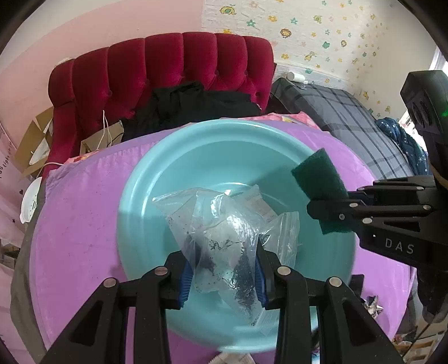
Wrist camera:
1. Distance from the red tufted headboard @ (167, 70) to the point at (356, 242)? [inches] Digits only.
35.7
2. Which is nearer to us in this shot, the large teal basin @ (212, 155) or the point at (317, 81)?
large teal basin @ (212, 155)
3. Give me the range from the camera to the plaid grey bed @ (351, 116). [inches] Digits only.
42.8
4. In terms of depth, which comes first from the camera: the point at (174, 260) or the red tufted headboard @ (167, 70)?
point at (174, 260)
